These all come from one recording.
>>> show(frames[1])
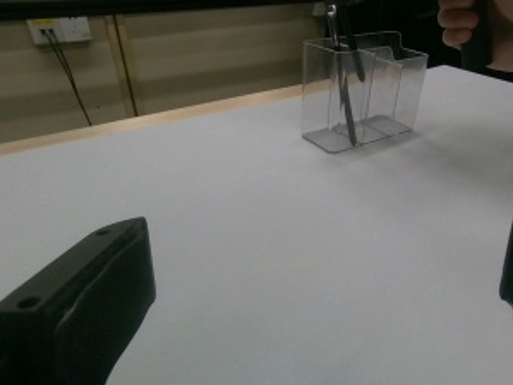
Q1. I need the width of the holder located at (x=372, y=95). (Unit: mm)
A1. 131

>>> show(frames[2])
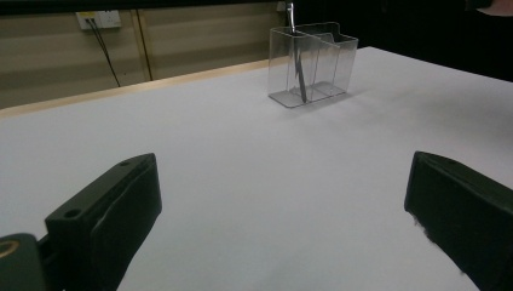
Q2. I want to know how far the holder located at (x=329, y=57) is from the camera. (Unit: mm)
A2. 371

